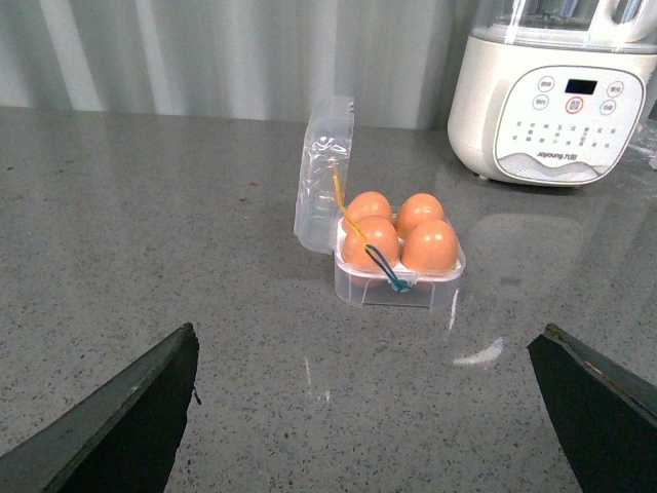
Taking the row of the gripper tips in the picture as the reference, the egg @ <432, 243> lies above it.
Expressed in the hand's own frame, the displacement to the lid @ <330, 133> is 0.007 m left, 0.005 m up and 0.188 m forward.
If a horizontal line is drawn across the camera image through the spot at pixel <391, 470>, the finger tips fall above it.
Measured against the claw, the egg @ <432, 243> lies right.
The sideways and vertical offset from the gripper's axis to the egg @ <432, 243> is 0.068 m right and 0.075 m down.
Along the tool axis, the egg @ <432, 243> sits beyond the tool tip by 0.186 m.
